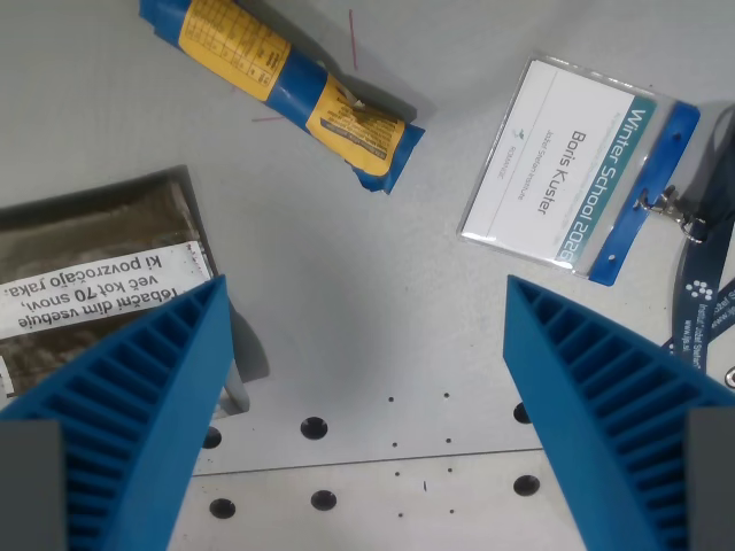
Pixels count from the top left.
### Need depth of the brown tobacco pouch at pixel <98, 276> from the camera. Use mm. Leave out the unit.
406

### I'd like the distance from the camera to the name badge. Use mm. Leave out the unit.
388

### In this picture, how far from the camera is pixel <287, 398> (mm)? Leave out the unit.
449

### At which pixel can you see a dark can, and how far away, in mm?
not in the image

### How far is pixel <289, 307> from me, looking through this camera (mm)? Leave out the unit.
422

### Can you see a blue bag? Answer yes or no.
yes

